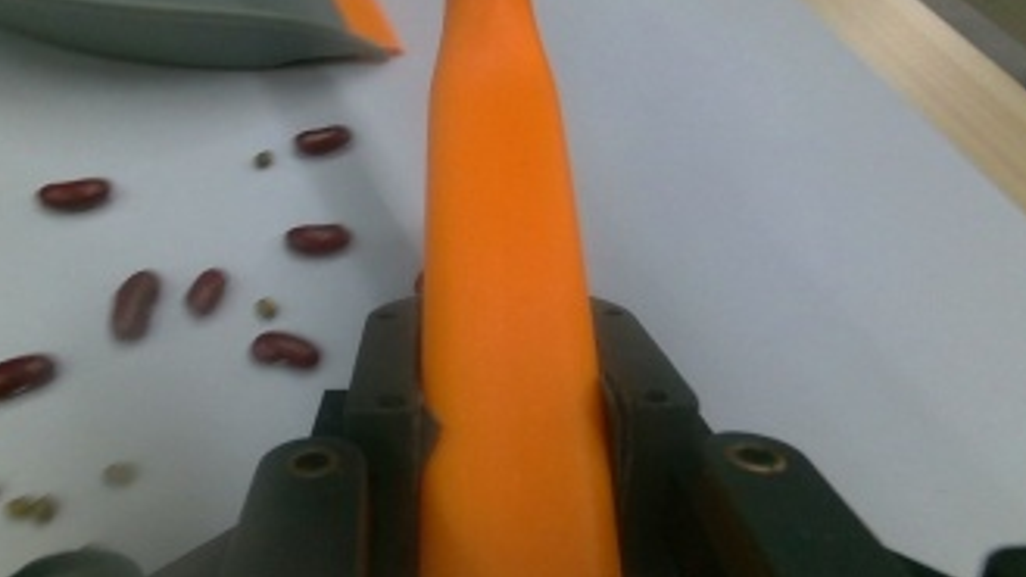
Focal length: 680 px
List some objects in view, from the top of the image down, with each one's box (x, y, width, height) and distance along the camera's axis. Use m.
red kidney bean: [293, 125, 59, 31], 0.186 m
red kidney bean: [37, 178, 75, 34], 0.165 m
red kidney bean: [284, 225, 68, 31], 0.167 m
red kidney bean: [184, 268, 44, 50], 0.157 m
red kidney bean: [109, 271, 53, 72], 0.153 m
red kidney bean: [249, 331, 72, 37], 0.151 m

